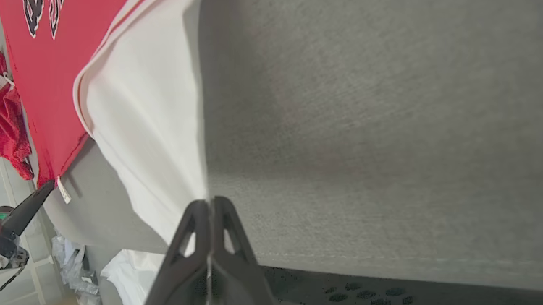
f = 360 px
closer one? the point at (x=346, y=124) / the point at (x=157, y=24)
Should be the point at (x=346, y=124).
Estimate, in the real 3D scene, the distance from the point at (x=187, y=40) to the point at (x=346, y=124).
~6.3 cm
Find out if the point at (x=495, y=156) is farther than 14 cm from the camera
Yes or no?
No
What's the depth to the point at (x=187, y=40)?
Somewhere near 12.6 cm.
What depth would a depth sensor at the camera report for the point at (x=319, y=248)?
Maybe 13.4 cm.
